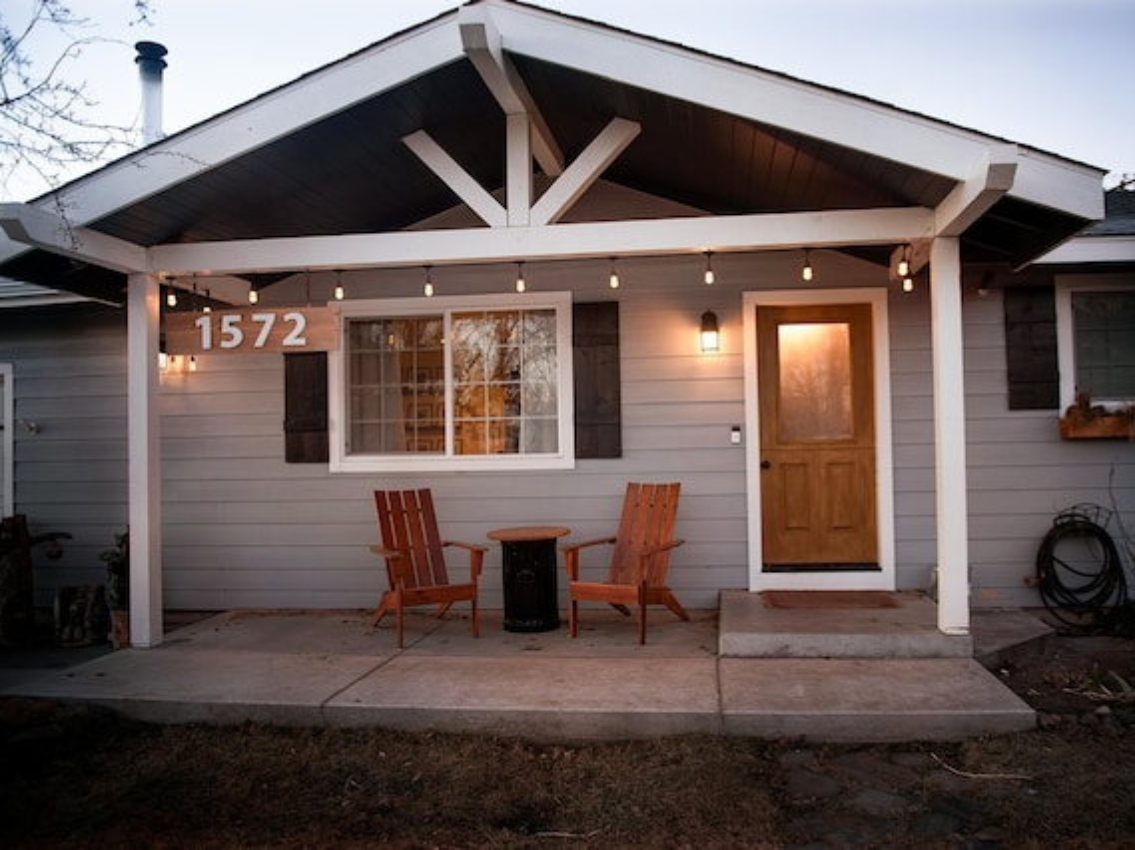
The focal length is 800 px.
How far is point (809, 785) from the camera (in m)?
2.895
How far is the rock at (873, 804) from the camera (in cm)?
274.2
